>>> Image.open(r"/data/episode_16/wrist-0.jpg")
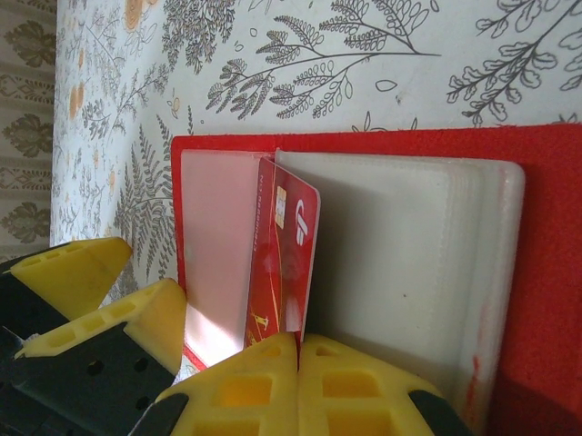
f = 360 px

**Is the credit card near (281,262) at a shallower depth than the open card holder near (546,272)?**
no

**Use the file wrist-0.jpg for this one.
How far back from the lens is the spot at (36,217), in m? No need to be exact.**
0.58 m

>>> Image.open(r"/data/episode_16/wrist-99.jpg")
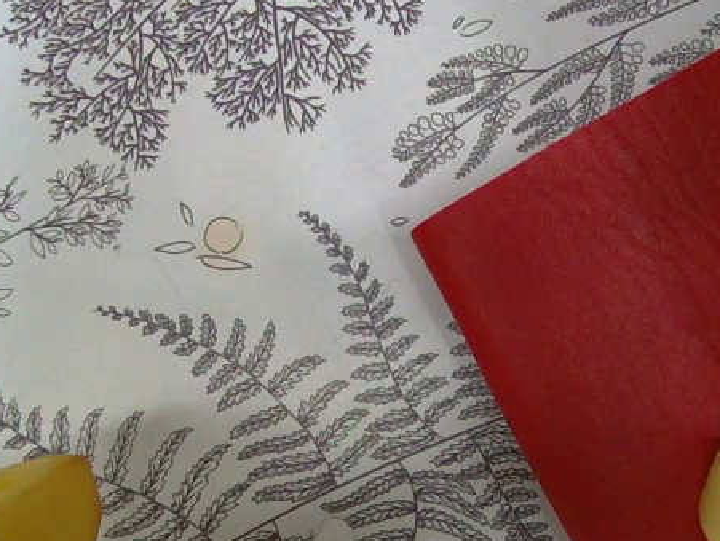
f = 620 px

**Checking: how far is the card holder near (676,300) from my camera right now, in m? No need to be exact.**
0.09 m

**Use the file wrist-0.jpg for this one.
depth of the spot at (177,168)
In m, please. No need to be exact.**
0.17 m

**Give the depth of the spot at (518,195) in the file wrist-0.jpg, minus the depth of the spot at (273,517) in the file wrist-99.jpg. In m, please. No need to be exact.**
-0.05 m

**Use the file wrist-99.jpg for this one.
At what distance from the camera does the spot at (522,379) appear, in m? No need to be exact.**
0.10 m

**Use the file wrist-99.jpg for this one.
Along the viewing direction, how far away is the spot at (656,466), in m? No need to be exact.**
0.09 m

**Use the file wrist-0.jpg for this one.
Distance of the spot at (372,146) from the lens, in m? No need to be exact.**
0.09 m

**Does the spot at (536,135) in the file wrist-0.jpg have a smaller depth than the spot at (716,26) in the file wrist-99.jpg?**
yes

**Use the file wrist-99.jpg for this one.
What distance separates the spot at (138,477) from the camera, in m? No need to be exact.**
0.12 m

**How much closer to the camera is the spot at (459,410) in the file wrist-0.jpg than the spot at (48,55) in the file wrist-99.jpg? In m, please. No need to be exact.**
0.06 m

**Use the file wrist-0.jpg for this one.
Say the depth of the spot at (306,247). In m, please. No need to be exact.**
0.09 m

